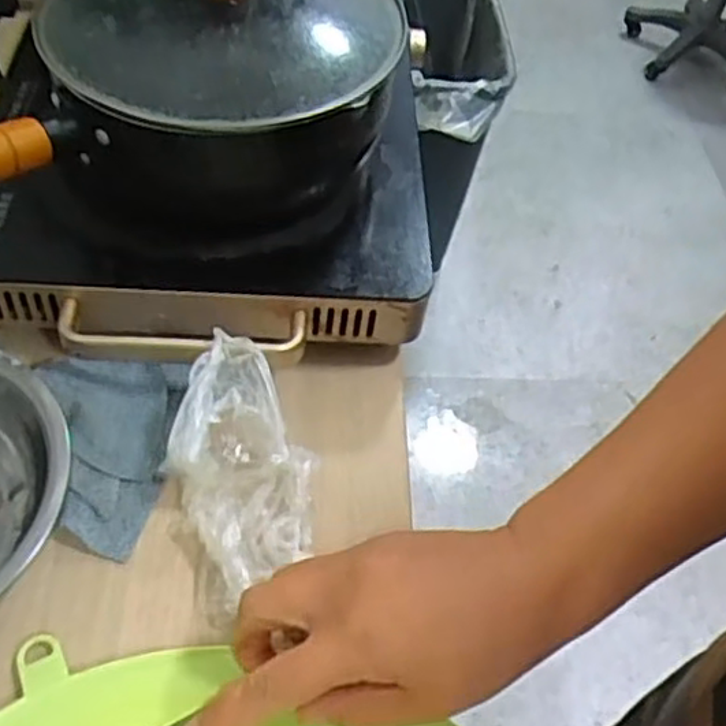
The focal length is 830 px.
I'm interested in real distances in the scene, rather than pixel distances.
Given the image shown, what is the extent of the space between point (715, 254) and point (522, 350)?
51.6 cm

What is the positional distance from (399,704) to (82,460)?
211mm

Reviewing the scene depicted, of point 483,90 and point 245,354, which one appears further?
point 483,90

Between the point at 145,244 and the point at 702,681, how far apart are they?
0.483 metres

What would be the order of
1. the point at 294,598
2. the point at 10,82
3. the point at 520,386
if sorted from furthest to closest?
the point at 520,386
the point at 10,82
the point at 294,598

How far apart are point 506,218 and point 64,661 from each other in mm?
1534

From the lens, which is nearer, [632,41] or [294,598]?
[294,598]

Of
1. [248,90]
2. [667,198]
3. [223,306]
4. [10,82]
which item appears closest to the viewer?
[248,90]

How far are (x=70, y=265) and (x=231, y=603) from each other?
21.2 cm

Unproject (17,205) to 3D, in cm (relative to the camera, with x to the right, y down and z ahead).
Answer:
(-19.9, -9.0, 47.0)

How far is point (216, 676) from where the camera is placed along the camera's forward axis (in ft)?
1.290

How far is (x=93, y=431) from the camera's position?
46.0cm

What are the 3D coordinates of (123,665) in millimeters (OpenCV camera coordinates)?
(-111, 140, 392)

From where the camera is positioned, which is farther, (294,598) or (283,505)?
(283,505)

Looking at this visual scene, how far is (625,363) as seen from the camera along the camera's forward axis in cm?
155.9

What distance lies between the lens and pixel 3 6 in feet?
2.432

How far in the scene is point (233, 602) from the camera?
1.336 feet

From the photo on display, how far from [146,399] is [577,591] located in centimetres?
26.7

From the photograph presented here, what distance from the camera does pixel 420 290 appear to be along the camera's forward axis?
0.473m

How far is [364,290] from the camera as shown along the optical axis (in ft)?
1.539

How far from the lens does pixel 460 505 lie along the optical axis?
1.332 metres

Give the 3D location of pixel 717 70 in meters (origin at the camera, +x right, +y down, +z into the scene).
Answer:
(0.960, -0.794, 2.249)

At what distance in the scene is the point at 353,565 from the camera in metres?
0.353
